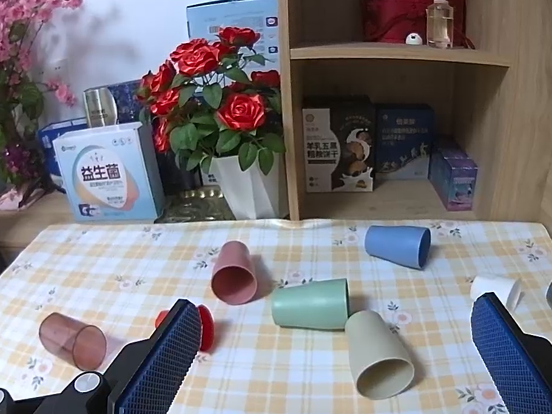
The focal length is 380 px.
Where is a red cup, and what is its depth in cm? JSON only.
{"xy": [71, 340], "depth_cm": 38.9}
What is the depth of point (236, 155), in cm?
69.2
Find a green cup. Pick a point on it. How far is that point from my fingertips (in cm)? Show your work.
Where the fingertips would meet: at (336, 309), depth ≈ 12.9 cm
Green cup: at (316, 305), depth ≈ 49.3 cm
Forward = object depth - fingertip depth = 49.3 - 12.9 = 36.4 cm
Right of the fingertips ≈ -2.3 cm
Down from the fingertips ≈ 9.7 cm
Distance = sqrt(forward^2 + right^2 + down^2) = sqrt(36.4^2 + (-2.3)^2 + 9.7^2) = 37.7 cm
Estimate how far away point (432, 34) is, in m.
0.68
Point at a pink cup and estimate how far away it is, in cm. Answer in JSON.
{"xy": [233, 280], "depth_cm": 59.9}
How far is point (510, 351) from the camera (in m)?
0.09
